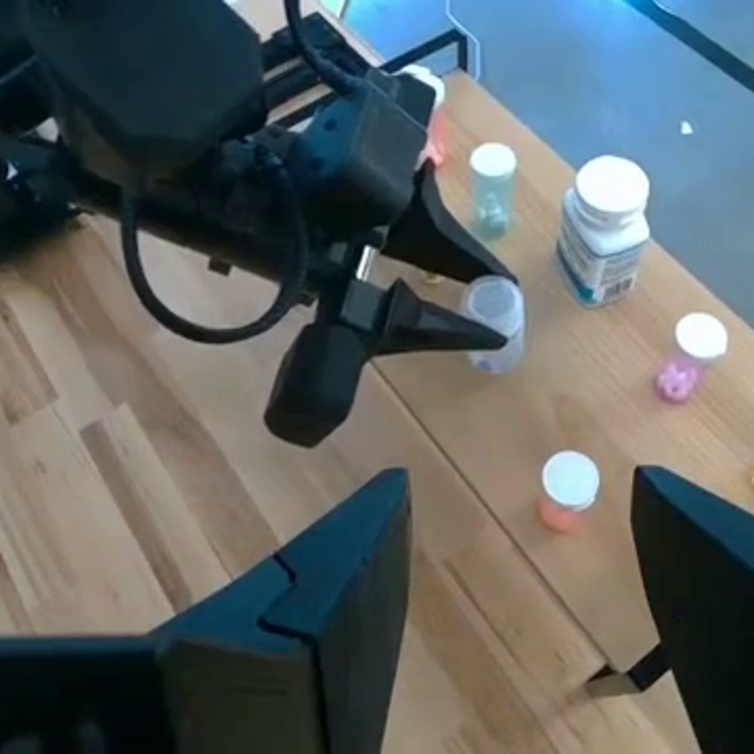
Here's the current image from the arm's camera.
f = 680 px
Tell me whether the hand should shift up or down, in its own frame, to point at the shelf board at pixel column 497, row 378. Down.
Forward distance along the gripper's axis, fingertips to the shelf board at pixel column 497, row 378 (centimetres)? Roughly 28.7 centimetres.
